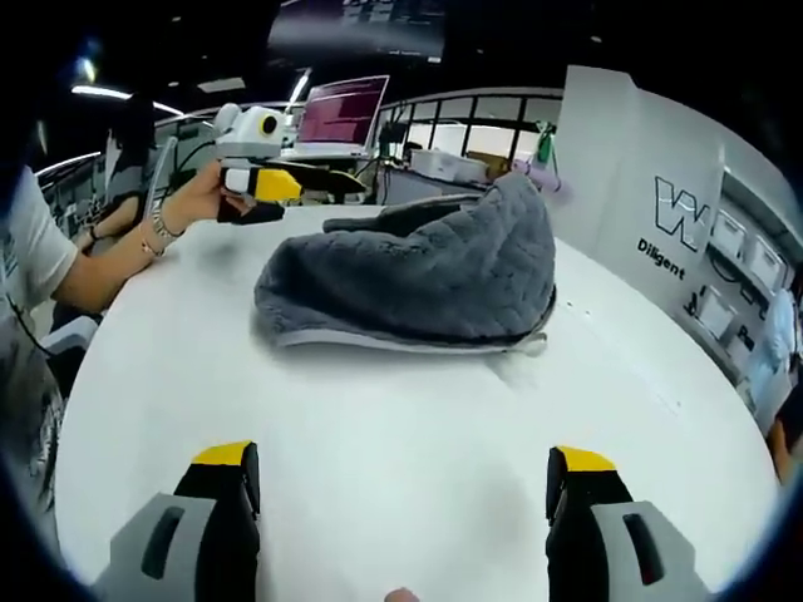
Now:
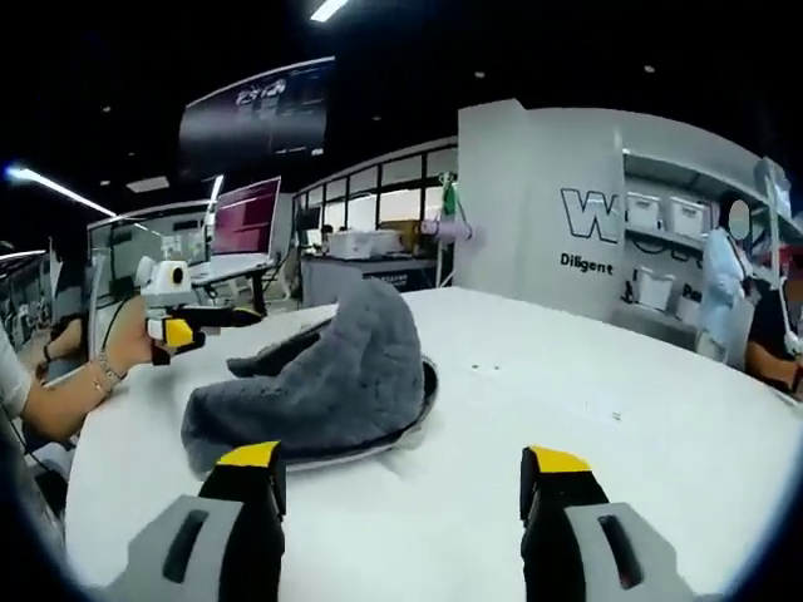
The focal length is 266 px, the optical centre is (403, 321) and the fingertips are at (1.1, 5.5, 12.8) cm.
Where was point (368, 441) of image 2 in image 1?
[485, 337]
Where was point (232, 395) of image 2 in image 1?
[344, 247]
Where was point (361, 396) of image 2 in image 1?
[490, 286]
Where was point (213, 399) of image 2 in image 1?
[316, 249]
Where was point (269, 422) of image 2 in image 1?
[382, 287]
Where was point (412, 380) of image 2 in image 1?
[542, 285]
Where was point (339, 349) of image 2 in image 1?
[492, 222]
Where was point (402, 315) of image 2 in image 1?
[543, 218]
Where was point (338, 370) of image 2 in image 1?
[483, 245]
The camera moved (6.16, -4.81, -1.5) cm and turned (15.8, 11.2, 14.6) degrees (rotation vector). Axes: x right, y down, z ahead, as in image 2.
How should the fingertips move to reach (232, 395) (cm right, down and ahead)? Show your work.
Match in image 1: (344, 247)
Lens distortion: too large to triangulate
Depth by eye ≈ 17.8 cm
Right of the camera ≈ -14.0 cm
Down from the camera ≈ 6.1 cm
Offset = (right, down, depth) - fingertips = (-14.0, 6.1, 17.8) - (1.1, 5.5, 12.8) = (-15.1, 0.6, 5.0) cm
Is that point where the fingertips would close? no
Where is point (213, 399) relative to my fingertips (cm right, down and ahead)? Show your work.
Match in image 1: (316, 249)
Lens distortion: too large to triangulate
Depth by eye ≈ 17.4 cm
Right of the camera ≈ -16.0 cm
Down from the camera ≈ 6.5 cm
Offset = (right, down, depth) - fingertips = (-16.0, 6.5, 17.4) - (1.1, 5.5, 12.8) = (-17.1, 1.0, 4.6) cm
Is that point where the fingertips would close? no
